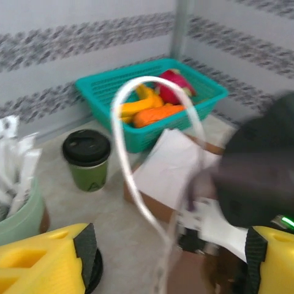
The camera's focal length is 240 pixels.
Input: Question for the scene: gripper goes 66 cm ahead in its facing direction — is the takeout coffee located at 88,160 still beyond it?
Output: Nope.
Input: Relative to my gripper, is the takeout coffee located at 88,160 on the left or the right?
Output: left
